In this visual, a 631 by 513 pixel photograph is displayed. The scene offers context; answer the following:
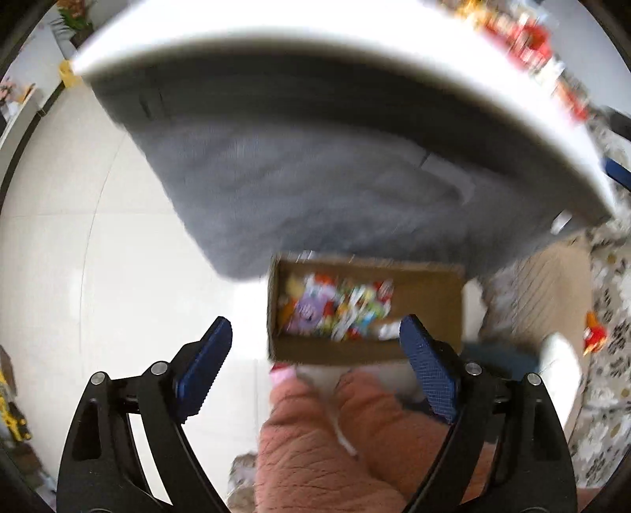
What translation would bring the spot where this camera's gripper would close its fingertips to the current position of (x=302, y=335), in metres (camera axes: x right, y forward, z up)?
(-0.046, 0.553, -0.196)

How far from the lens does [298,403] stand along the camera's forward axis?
1.734 ft

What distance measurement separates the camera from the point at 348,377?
2.242 ft

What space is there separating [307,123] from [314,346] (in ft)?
1.714

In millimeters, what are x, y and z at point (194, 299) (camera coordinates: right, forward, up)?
(-411, 726, -143)

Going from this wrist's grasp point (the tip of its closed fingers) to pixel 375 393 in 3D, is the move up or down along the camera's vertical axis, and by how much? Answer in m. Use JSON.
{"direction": "down", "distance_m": 0.320}

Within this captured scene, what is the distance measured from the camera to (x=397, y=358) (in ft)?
1.466

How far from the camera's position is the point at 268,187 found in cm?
24.5

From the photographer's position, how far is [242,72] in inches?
3.86

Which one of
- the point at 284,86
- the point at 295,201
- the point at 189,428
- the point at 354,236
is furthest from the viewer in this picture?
the point at 189,428

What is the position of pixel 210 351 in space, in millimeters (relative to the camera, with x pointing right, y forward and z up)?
(-42, 83, -37)

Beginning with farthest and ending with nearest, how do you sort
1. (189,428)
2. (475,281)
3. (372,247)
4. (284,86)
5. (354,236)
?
(475,281) → (189,428) → (372,247) → (354,236) → (284,86)

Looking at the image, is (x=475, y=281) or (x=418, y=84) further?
(x=475, y=281)

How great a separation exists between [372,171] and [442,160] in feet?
0.209

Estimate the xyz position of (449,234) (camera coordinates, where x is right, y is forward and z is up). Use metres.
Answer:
(0.213, 0.352, 0.037)

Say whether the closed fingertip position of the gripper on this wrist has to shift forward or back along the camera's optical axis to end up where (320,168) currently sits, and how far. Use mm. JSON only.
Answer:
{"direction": "forward", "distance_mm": 78}

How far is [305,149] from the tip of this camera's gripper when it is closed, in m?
0.131

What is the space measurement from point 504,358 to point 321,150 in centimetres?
69.5

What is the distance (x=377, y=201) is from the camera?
26.6cm

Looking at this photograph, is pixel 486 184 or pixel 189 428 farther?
pixel 189 428

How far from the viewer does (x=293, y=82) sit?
0.355ft

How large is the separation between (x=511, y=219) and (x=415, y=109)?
27.2 cm

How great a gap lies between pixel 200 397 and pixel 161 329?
0.819m

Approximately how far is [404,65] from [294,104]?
0.230ft

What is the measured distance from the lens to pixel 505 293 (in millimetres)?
736

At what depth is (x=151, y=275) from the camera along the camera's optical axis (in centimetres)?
71.7

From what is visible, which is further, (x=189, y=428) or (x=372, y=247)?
(x=189, y=428)
